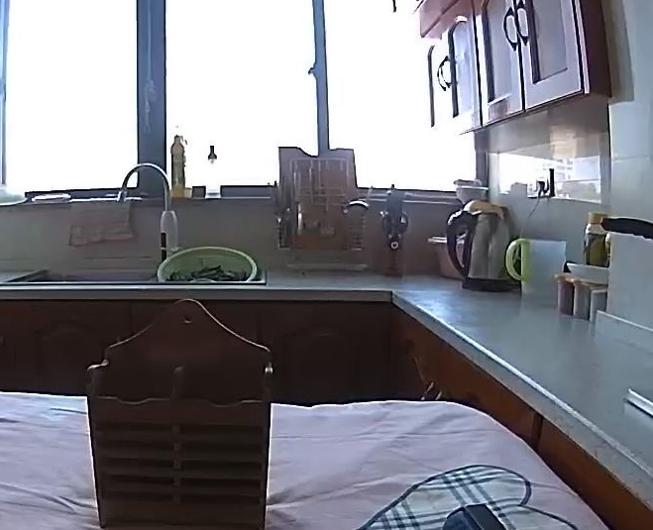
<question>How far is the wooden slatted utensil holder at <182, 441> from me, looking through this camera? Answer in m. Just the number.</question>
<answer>0.45</answer>
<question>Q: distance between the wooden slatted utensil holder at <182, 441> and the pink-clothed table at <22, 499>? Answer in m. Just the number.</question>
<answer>0.17</answer>
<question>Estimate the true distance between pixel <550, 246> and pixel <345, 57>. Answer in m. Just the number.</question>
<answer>1.22</answer>
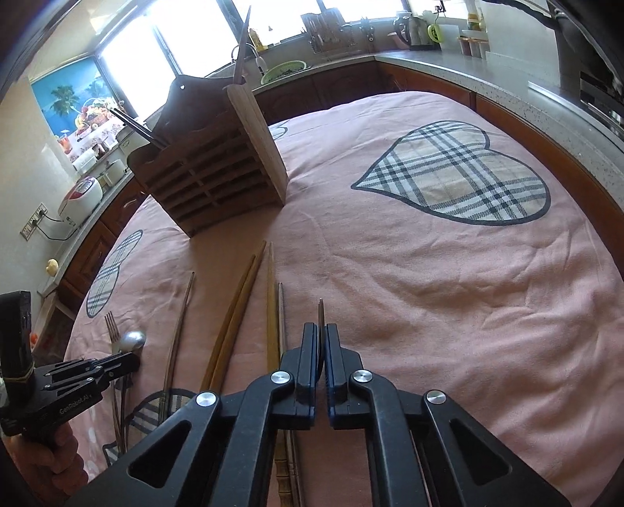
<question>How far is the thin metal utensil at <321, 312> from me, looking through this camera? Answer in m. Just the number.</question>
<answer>0.15</answer>
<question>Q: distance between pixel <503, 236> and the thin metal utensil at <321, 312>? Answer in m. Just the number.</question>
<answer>0.14</answer>
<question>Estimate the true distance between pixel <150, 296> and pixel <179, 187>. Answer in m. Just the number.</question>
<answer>0.13</answer>
